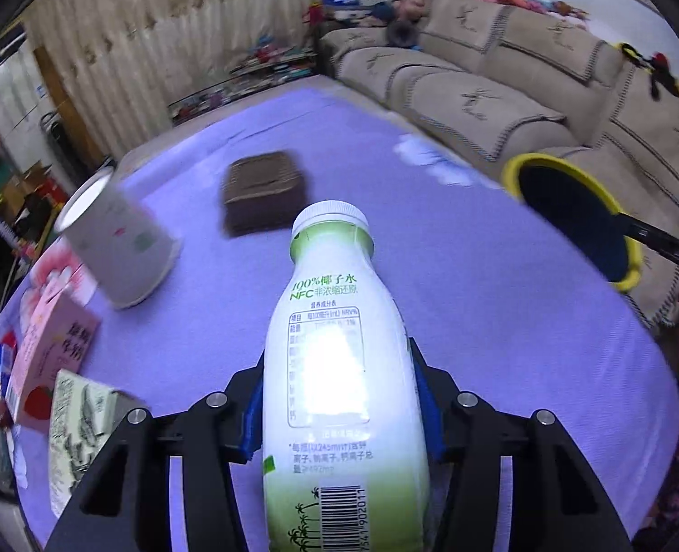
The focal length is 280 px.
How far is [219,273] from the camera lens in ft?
0.565

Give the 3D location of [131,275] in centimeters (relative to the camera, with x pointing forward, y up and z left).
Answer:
(14.7, 0.0, 13.7)

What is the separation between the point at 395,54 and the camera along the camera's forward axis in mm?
1220

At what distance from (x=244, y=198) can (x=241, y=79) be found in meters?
2.379

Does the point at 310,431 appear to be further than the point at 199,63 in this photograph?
No

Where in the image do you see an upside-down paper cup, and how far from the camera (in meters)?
(117, 246), 0.130 meters

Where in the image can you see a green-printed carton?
[81, 430]

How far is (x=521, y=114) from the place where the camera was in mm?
744

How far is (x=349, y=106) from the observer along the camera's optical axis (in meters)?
0.272

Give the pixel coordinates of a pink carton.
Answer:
[48, 347]

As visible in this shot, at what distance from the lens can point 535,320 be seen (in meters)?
0.137

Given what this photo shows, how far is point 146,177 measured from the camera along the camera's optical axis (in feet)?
0.742

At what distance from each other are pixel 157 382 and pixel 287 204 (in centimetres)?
14.3

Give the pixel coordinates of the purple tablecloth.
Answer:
[500,342]

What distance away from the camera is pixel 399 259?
16.7 cm

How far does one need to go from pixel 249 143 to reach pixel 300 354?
0.238m

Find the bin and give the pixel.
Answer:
(520, 164)

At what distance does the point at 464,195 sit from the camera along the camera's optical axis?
0.195m

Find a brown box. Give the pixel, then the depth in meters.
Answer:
(262,192), 0.173 meters

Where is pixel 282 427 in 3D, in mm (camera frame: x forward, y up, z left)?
(64, -39, 15)

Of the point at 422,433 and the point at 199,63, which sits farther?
the point at 199,63

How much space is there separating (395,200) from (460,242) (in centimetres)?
5.6

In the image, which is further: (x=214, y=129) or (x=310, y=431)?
(x=214, y=129)
